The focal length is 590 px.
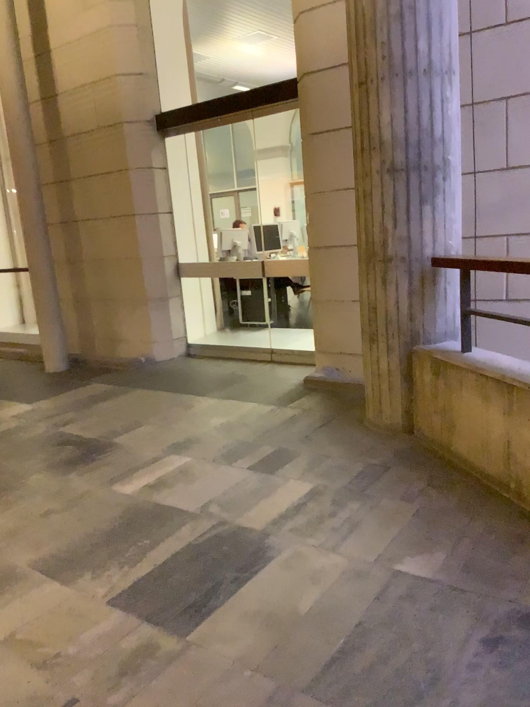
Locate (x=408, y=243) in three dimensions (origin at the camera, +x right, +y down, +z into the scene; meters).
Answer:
(0.72, -0.51, 2.92)

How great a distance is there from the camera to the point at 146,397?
4344mm

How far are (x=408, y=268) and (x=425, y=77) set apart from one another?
901 millimetres

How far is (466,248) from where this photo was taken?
12.1 feet

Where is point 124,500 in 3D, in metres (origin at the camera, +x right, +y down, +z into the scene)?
(-0.64, 0.70, 2.68)

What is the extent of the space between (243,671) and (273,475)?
1269 mm

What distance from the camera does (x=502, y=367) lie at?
2.40m

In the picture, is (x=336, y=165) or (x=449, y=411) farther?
(x=336, y=165)

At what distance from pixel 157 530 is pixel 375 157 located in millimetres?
2025

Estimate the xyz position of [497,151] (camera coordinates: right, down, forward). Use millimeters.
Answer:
(1369, -1138, 3449)

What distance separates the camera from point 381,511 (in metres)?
2.35

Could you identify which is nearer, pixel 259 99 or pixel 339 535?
pixel 339 535

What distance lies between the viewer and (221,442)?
3.31 metres

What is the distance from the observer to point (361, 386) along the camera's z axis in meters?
3.99

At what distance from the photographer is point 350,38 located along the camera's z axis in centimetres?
289

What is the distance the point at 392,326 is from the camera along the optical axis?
3.03 m

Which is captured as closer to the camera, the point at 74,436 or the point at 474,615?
the point at 474,615

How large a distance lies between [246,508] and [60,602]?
83 cm

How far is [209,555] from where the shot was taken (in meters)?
2.15

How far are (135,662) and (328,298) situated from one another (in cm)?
319

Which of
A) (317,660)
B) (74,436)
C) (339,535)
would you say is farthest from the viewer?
(74,436)

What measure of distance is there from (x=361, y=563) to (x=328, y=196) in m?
2.84

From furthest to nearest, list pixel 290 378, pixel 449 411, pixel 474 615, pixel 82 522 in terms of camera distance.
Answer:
1. pixel 290 378
2. pixel 449 411
3. pixel 82 522
4. pixel 474 615
